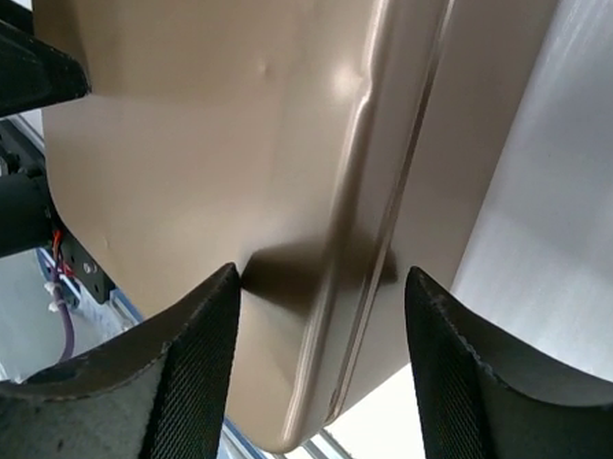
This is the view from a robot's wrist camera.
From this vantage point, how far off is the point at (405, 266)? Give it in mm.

approximately 143 mm

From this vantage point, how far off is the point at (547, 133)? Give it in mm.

approximately 147 mm

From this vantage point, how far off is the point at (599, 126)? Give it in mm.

approximately 137 mm

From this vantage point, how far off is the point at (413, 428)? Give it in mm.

approximately 222 mm

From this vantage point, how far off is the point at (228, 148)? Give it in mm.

approximately 141 mm

